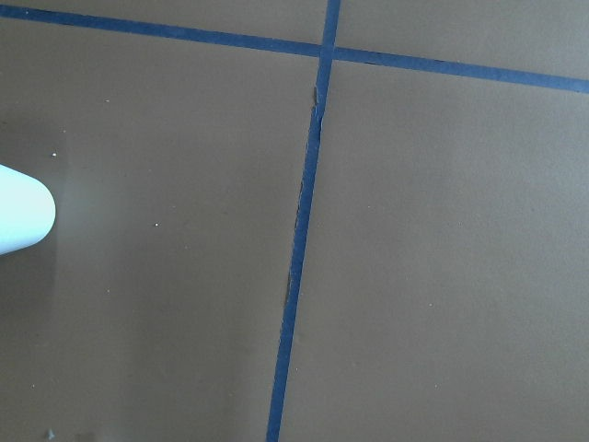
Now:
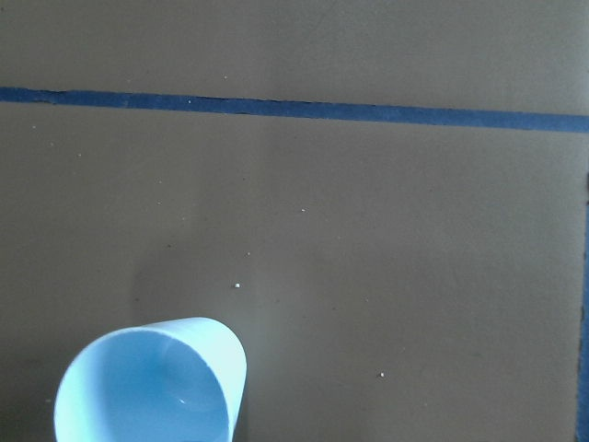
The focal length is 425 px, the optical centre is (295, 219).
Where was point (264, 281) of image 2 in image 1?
[75, 152]
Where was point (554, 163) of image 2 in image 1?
[291, 77]
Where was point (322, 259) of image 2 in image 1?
[119, 138]
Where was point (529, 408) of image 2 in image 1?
[259, 253]
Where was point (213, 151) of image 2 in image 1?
[43, 52]
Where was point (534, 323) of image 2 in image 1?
[267, 192]
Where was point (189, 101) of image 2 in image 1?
[27, 12]
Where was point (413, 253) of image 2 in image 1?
[186, 137]
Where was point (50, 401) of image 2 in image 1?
out of view
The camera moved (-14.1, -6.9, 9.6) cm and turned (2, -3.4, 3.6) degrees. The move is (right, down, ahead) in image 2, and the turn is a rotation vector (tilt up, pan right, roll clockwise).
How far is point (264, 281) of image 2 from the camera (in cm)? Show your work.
Same point in image 1: (75, 152)
Lens distortion: small
Corrected for the turn = (75, 152) rotated by (-2, 3.4, -3.6) degrees = (104, 181)
Parallax in x = 104 - 264 = -160 px
Pixels from centre = 104 - 295 = -191 px
Depth = (focal length × move right - pixels from centre × move ahead) / parallax = (425 × (-14.1) - (-191) × 9.6) / (-160) = (-5992.5 - (-1833.6)) / (-160) = -4158.9 / (-160) = 26.0 cm
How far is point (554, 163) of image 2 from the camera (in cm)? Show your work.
Same point in image 1: (291, 77)
Lens distortion: small
Corrected for the turn = (291, 77) rotated by (-2, 3.4, -3.6) degrees = (308, 93)
Parallax in x = 308 - 554 = -246 px
Pixels from centre = 308 - 295 = 13 px
Depth = (focal length × move right - pixels from centre × move ahead) / parallax = (425 × (-14.1) - 13 × 9.6) / (-246) = (-5992.5 - 124.8) / (-246) = -6117.3 / (-246) = 24.9 cm
